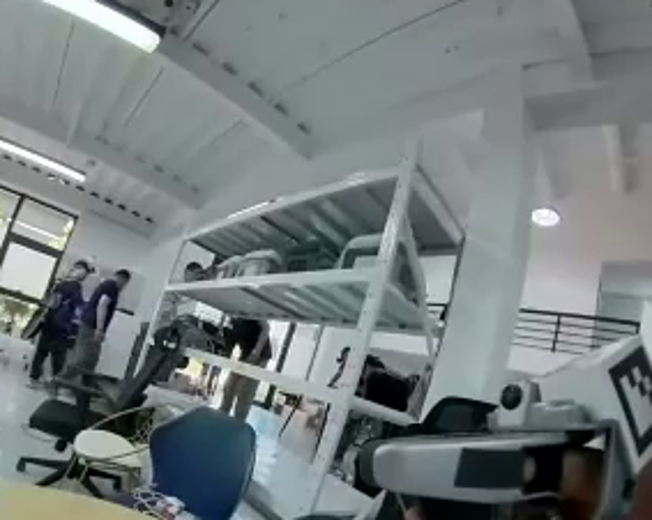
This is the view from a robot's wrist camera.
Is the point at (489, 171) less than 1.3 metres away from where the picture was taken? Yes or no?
No.
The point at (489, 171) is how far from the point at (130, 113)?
Roughly 3.1 metres.
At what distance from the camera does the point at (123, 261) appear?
Roughly 4.8 metres.
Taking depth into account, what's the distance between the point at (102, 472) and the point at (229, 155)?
Roughly 3.1 metres.
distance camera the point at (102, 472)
Roughly 1.5 metres.
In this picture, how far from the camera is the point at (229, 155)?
Roughly 3.5 metres.
